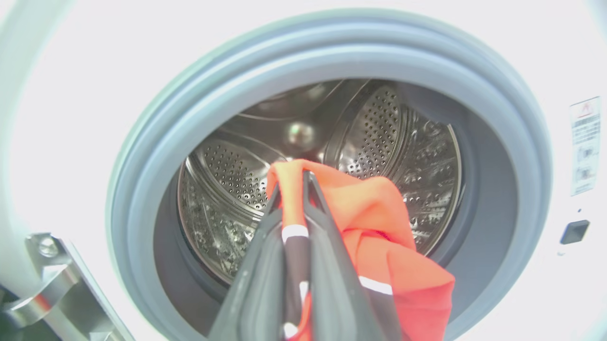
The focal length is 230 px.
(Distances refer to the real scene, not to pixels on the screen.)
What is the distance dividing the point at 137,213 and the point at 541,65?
0.254 m

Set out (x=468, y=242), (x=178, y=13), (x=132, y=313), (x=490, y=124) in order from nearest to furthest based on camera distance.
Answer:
(x=178, y=13) < (x=490, y=124) < (x=132, y=313) < (x=468, y=242)

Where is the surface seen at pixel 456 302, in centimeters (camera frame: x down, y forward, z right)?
(14.3, 23.7, 16.2)

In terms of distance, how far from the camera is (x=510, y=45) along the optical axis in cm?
11.7

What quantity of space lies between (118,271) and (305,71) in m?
0.190

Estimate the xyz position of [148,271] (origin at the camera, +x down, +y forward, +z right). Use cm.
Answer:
(7.8, 16.8, -11.2)

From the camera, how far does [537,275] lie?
192 mm

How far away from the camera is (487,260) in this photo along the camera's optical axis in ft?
0.728

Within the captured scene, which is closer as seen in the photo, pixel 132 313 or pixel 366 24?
pixel 366 24

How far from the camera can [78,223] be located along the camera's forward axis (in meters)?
0.151

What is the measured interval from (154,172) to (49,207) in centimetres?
8.1

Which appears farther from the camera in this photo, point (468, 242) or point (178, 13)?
point (468, 242)

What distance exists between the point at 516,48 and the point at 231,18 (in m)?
0.148

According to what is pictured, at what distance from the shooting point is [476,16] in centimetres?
11.1

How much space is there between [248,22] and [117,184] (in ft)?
0.396

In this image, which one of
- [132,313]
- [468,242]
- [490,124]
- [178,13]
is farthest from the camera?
[468,242]

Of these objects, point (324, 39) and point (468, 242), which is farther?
point (468, 242)

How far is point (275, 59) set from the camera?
0.115m

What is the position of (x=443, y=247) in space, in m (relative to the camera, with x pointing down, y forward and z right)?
(0.102, 0.284, 0.175)

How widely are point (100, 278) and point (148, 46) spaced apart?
0.173 meters

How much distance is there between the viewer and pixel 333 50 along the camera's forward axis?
0.115 m

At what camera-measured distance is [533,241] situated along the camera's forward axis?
0.588 feet

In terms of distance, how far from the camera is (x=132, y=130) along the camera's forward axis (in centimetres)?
12.9
